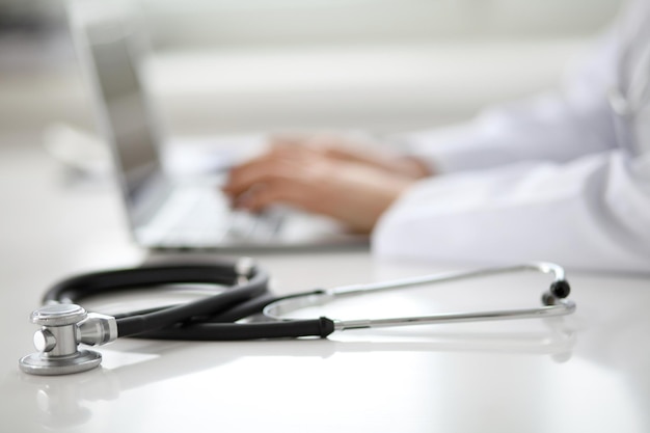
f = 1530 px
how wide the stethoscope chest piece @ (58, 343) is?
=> Around 38 mm
